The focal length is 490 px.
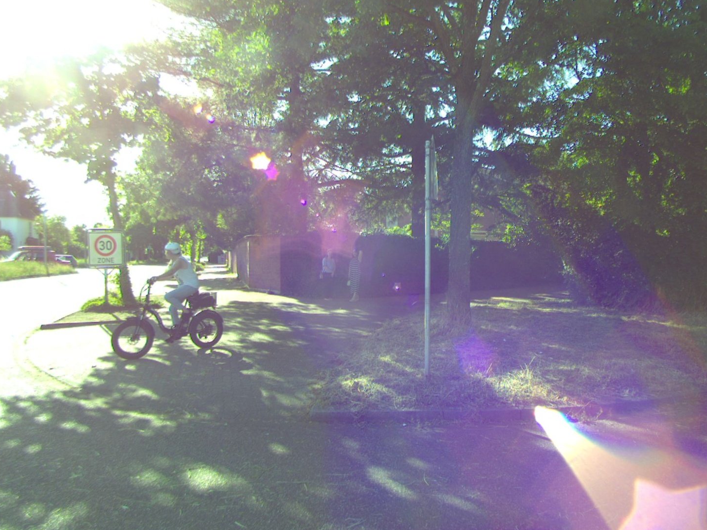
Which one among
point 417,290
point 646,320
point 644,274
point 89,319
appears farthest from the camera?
point 417,290

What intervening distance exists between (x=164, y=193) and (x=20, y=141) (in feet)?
12.6

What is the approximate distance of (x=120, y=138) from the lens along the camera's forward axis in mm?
11452

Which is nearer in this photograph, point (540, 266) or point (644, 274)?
point (644, 274)

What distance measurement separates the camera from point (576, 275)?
44.0 ft

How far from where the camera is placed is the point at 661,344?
7522 mm

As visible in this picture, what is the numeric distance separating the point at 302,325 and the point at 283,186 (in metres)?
3.95

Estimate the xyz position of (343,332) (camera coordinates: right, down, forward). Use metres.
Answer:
(-0.19, 1.24, 9.32)

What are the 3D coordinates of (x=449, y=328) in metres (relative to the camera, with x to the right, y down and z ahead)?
(1.58, 1.00, 7.96)

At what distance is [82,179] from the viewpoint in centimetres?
1188

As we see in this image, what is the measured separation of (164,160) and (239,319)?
16.2ft

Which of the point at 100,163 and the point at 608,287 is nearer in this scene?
the point at 100,163

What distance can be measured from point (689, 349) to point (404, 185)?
29.3 ft

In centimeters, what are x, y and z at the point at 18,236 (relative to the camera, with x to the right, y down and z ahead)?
(-4455, -372, 6596)

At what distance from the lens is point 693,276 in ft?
36.7

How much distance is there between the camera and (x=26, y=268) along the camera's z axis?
3391 cm

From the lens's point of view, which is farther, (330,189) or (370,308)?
(330,189)

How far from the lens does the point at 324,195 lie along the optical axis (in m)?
13.8

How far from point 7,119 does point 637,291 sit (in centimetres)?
1570

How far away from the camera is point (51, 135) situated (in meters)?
12.2

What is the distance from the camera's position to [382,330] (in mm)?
8945

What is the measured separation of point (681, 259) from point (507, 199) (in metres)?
10.6

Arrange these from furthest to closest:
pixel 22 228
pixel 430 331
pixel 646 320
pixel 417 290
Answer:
pixel 22 228 > pixel 417 290 > pixel 646 320 > pixel 430 331
